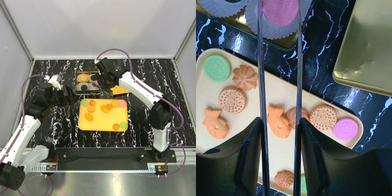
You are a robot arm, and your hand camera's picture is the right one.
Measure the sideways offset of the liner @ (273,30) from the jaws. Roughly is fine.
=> Left by 1 cm.
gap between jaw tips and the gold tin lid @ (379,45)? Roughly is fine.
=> Approximately 21 cm.
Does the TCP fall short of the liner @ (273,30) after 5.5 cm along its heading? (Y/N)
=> Y.
